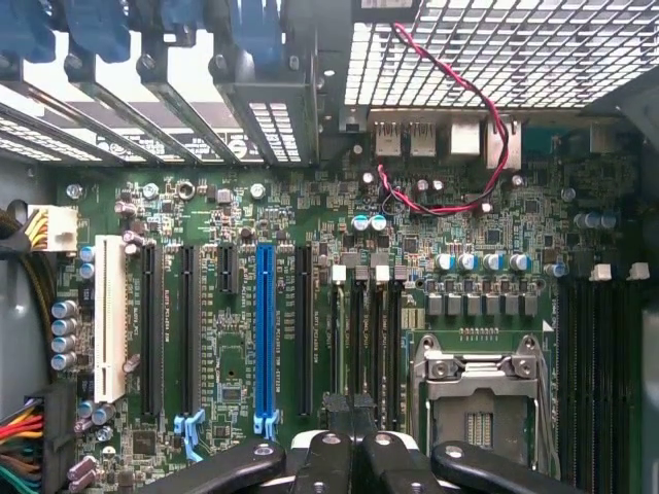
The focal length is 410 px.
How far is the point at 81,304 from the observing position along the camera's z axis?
0.708 ft

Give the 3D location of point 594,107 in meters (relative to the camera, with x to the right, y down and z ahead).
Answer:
(0.123, -0.067, 0.185)

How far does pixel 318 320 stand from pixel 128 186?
0.418 feet

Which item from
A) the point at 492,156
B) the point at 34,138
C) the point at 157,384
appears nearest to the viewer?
the point at 34,138

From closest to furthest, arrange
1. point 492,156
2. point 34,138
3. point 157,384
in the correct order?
point 34,138 < point 492,156 < point 157,384

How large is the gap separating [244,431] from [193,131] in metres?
0.16

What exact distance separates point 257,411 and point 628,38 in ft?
0.71

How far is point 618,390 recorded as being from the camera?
220 millimetres

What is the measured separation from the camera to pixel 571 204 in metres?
0.22

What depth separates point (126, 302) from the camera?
219 millimetres

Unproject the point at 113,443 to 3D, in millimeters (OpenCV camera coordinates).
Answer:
(-117, 105, 219)

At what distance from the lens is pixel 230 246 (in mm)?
213

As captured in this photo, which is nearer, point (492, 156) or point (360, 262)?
point (492, 156)

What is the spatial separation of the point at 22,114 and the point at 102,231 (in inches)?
3.47

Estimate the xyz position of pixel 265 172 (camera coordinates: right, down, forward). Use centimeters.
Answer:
(-3.5, -4.3, 22.2)

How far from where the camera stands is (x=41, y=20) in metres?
0.10

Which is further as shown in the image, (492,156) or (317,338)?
(317,338)

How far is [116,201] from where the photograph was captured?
0.22 m

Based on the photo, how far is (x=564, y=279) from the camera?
0.22 meters

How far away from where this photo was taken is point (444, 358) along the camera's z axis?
21.7 cm

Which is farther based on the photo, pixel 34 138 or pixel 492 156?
pixel 492 156

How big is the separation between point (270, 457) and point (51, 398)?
164mm
